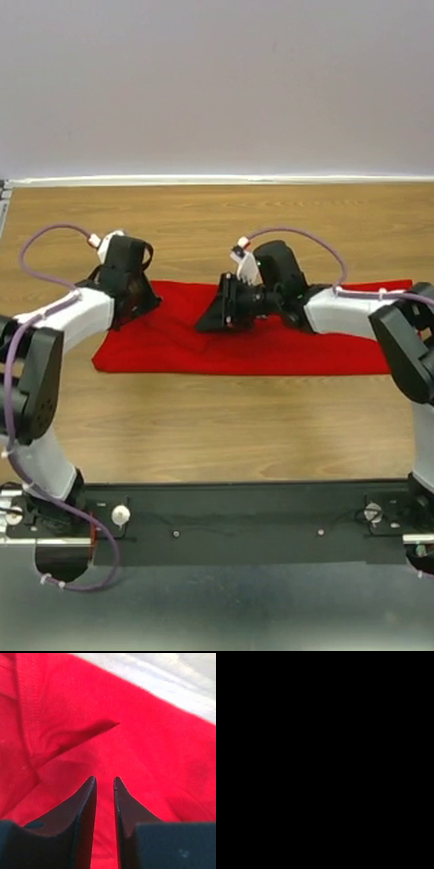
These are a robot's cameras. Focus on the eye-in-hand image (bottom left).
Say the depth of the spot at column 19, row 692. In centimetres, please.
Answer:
15.4 cm
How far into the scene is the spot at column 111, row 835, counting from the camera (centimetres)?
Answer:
20.5 cm
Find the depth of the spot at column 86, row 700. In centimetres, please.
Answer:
17.4 cm
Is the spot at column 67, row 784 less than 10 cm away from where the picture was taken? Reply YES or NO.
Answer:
NO
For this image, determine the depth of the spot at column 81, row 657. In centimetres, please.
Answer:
16.8 cm
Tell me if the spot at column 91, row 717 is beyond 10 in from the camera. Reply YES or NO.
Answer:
NO
